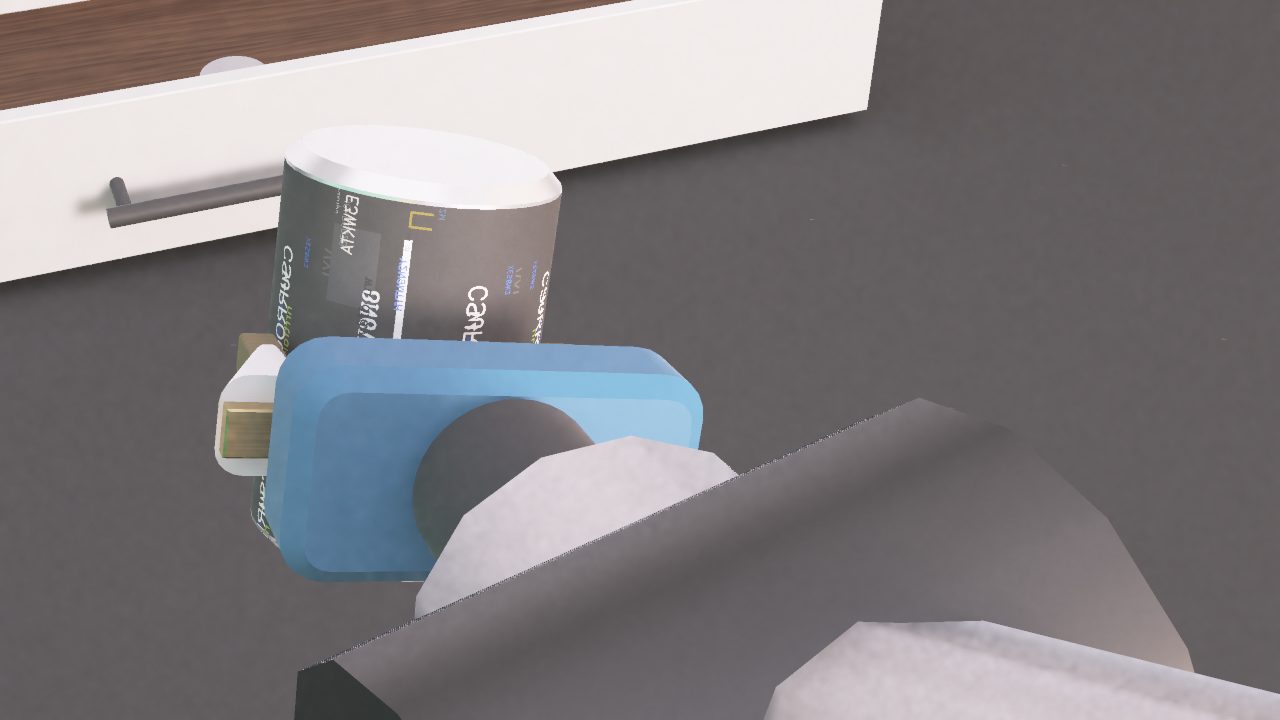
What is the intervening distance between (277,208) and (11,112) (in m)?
0.160

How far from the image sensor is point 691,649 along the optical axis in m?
0.296

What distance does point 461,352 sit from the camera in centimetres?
46.7

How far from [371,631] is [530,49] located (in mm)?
366

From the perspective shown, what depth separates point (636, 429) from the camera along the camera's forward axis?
0.472 metres

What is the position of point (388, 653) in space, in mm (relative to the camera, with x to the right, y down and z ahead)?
(-38, 44, 302)

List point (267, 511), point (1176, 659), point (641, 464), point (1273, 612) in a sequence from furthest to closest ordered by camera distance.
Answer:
point (1273, 612)
point (267, 511)
point (641, 464)
point (1176, 659)

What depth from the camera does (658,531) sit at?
0.324 metres

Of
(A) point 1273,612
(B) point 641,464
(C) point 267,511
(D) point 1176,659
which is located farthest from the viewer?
(A) point 1273,612

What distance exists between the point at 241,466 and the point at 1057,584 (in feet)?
0.760

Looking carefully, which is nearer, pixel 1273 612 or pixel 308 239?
pixel 308 239

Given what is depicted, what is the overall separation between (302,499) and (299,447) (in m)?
0.012

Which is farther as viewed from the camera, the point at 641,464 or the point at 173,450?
the point at 173,450

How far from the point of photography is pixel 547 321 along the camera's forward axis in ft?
3.655

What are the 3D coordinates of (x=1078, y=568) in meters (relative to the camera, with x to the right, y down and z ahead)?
(0.069, 0.033, 0.314)

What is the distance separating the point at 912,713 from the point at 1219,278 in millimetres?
951

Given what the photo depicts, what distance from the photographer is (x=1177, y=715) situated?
253 millimetres

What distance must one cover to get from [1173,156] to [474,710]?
1.054 metres

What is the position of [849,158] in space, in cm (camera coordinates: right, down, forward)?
(13.0, -12.5, 124.3)

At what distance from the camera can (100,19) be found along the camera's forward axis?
129.9 centimetres

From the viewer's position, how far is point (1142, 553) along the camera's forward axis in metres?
1.001

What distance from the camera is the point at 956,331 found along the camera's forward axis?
112.3cm
